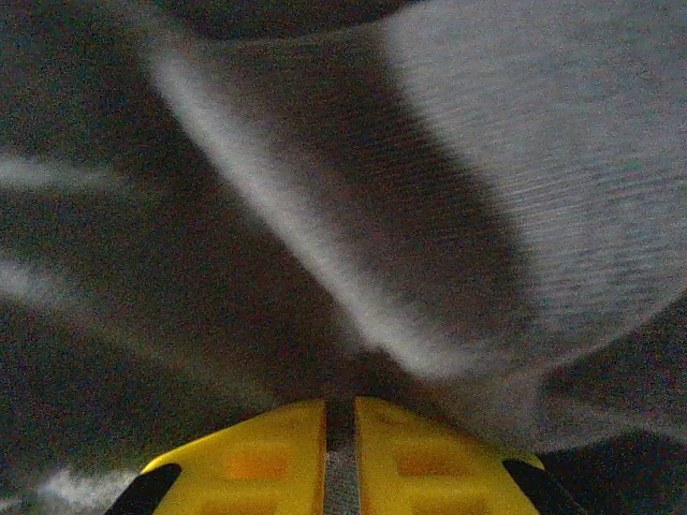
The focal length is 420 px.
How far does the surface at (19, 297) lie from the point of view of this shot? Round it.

around 9 cm

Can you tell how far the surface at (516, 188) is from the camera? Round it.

around 8 cm

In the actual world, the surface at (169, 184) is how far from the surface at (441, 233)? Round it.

around 6 cm

